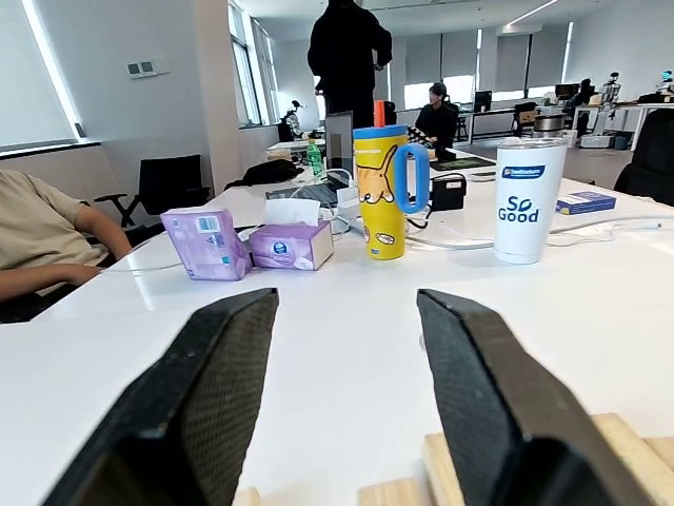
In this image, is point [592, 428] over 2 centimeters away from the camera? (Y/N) Y
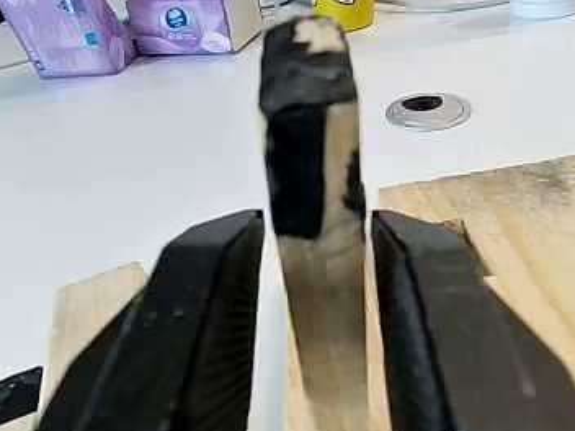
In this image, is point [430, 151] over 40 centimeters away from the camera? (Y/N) N
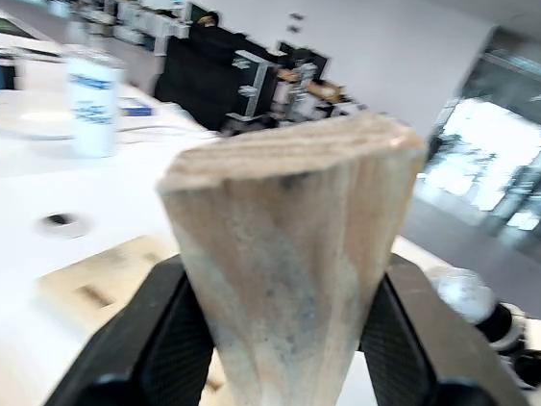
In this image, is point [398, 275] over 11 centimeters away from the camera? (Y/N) N
